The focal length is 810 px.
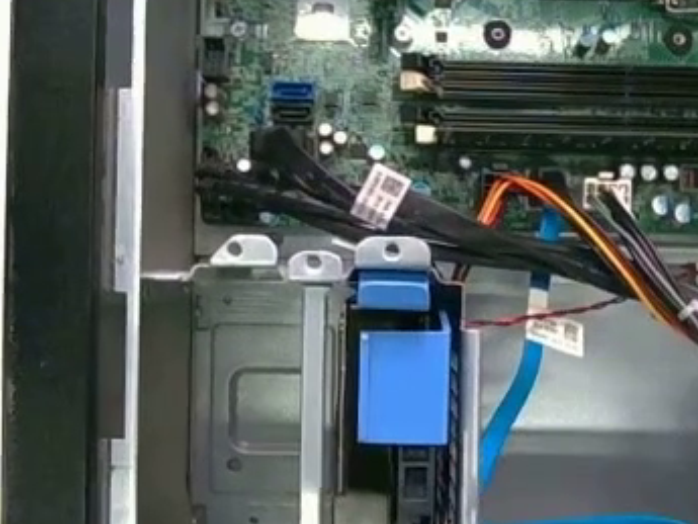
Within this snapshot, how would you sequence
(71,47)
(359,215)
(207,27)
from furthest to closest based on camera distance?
1. (207,27)
2. (359,215)
3. (71,47)

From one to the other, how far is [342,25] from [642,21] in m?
0.123

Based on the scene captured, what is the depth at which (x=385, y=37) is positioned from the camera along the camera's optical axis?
329mm

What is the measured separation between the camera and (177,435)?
0.311 m

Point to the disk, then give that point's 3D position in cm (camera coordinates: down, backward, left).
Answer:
(403, 383), at (2.8, -18.5, -1.3)

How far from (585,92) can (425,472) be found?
188 millimetres

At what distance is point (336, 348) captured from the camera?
19.2 centimetres

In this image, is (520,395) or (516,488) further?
(516,488)

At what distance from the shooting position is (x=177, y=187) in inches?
11.81

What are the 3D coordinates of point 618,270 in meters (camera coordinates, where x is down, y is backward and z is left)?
(0.003, -0.270, -0.092)

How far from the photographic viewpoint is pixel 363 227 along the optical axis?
268 millimetres

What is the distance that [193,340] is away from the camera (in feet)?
1.122

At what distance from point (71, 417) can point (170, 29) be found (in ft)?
0.512

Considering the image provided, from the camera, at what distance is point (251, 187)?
11.12 inches

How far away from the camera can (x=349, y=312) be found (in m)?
0.189

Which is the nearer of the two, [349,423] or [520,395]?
[349,423]

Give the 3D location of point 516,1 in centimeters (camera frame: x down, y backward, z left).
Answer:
(-10.7, -32.8, -6.9)

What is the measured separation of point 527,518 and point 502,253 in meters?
0.137
